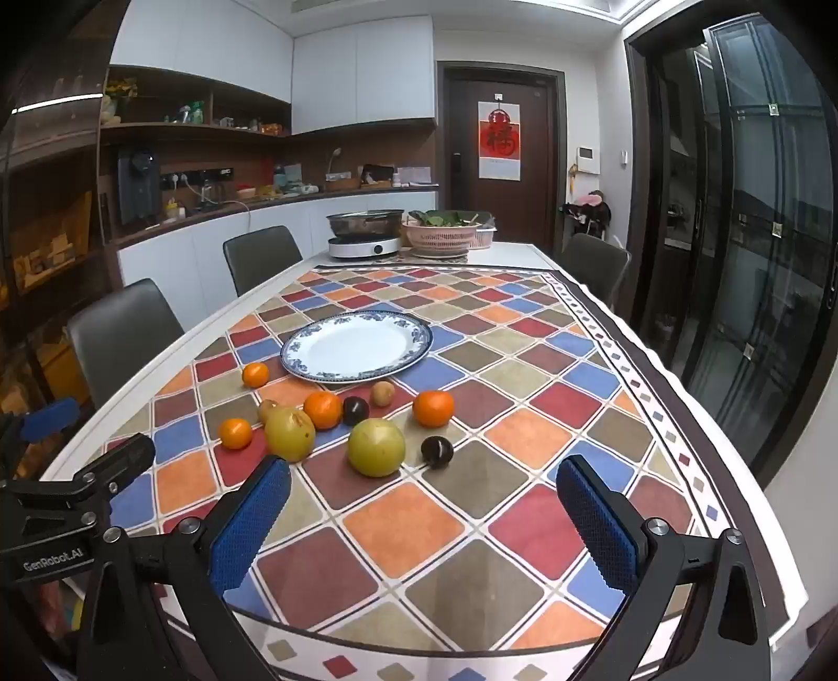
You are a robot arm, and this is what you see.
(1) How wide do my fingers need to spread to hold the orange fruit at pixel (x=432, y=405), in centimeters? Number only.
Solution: 3.9
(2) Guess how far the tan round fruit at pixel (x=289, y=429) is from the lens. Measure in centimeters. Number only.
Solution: 25.3
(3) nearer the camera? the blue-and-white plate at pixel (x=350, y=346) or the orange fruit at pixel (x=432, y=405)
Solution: orange fruit
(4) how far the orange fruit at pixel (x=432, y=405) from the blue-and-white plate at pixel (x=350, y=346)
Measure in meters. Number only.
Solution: 0.209
